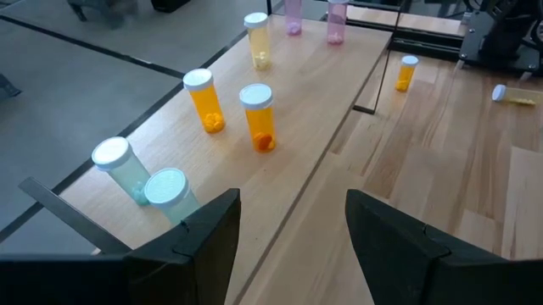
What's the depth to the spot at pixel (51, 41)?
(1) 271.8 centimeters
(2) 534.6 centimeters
(1)

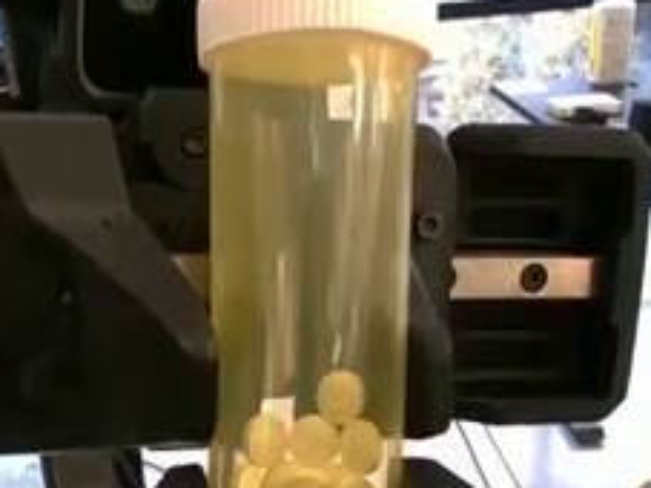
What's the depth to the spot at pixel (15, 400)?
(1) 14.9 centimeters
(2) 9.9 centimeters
(1)

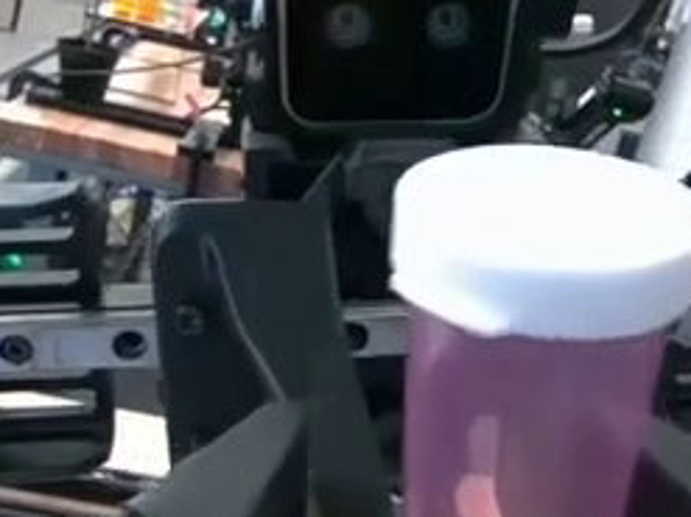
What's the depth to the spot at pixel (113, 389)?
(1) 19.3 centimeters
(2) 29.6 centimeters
(1)

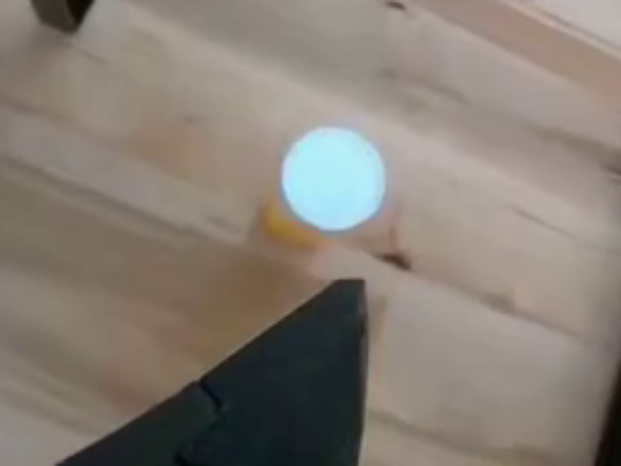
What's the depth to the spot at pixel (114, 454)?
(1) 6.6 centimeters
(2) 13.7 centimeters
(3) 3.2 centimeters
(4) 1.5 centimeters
(1)

